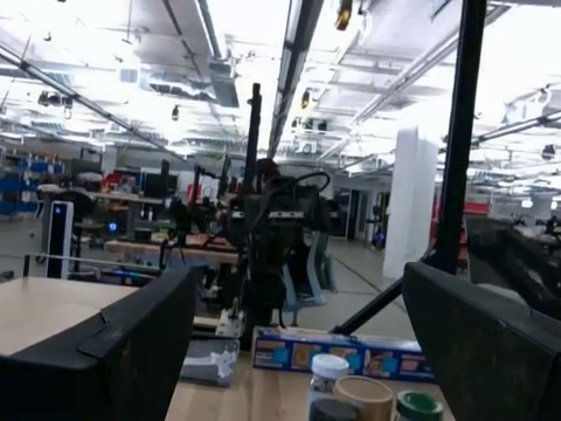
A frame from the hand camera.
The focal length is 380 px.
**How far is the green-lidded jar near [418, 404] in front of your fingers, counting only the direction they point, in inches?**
approximately 7.7 inches

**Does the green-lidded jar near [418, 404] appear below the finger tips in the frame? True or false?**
true

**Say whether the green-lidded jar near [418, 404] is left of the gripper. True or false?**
false

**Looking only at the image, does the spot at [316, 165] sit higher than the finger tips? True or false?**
true

